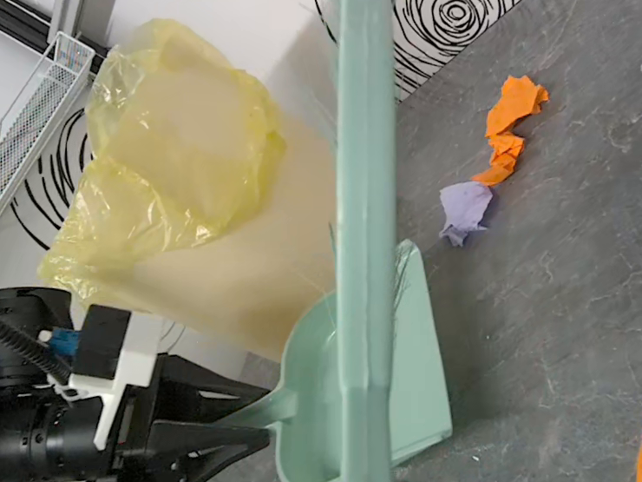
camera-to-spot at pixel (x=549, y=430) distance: 309 millimeters
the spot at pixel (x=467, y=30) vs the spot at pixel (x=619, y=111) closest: the spot at pixel (x=619, y=111)
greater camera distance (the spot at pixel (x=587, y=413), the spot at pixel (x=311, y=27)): the spot at pixel (x=311, y=27)
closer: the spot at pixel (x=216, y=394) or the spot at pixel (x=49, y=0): the spot at pixel (x=216, y=394)
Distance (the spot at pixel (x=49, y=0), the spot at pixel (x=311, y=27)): 394 millimeters
